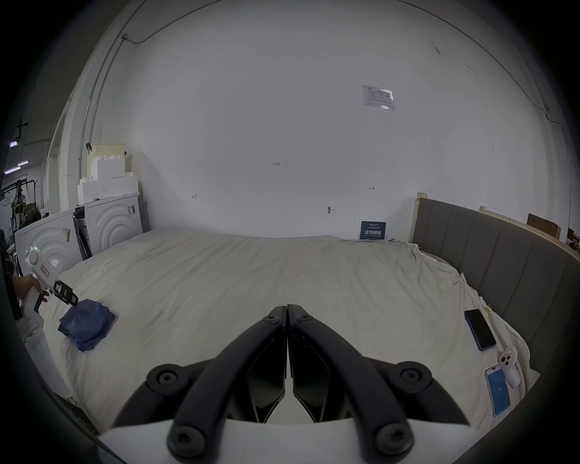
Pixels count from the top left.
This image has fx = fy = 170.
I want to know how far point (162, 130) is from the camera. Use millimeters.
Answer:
1021 millimeters
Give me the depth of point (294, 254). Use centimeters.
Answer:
82.4 centimeters
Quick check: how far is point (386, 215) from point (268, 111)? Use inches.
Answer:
40.6 inches
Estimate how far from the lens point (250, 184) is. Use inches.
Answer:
42.5 inches
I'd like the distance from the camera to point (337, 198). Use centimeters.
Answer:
104.0 centimeters
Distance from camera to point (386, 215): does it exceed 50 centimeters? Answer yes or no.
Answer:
Yes
